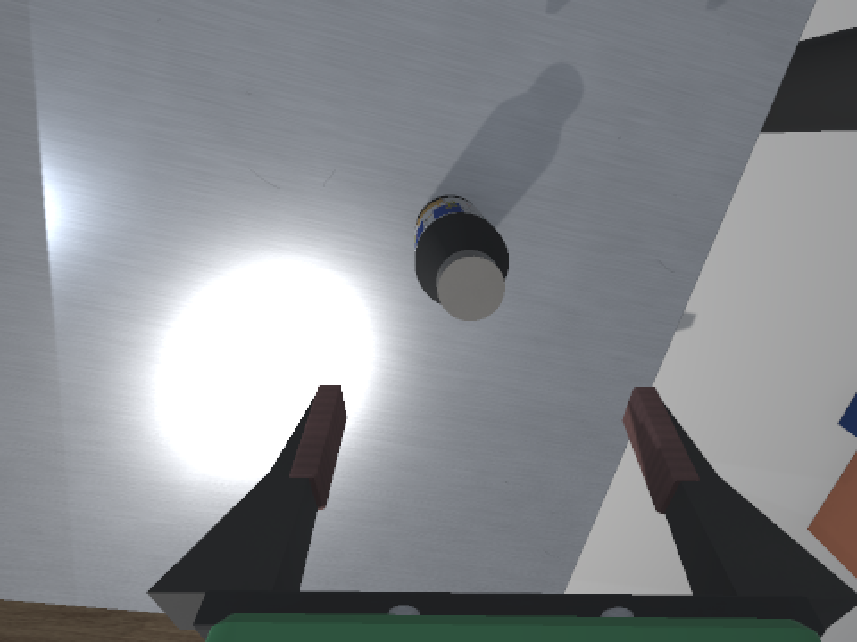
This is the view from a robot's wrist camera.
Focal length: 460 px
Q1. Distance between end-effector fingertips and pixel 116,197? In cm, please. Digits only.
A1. 32.2

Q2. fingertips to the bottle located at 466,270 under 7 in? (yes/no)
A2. Yes.

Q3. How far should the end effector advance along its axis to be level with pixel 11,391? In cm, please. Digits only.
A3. 16.5

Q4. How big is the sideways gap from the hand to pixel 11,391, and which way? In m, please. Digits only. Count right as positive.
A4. -0.356

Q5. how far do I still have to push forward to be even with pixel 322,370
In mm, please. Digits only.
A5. 185

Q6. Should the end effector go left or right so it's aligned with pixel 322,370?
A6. left

